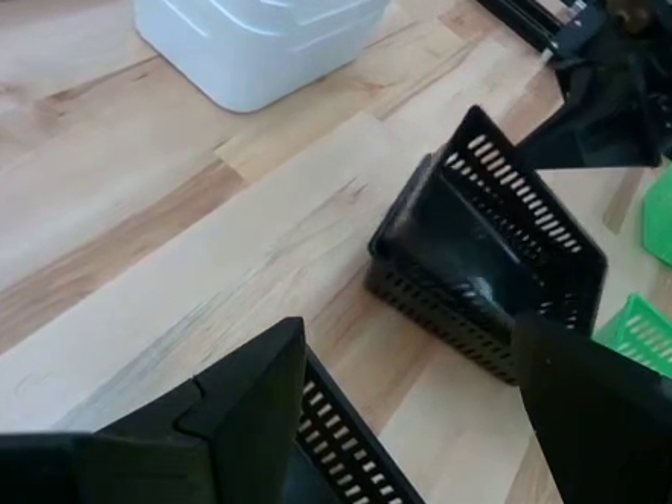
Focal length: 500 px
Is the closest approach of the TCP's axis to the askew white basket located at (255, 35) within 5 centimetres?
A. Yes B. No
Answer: B
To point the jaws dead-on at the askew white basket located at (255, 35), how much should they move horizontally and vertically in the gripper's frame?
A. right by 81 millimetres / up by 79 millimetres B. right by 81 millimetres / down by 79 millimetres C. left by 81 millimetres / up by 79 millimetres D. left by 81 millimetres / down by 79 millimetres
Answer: C
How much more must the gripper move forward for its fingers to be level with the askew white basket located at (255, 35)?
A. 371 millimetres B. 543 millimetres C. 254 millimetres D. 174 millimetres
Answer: C
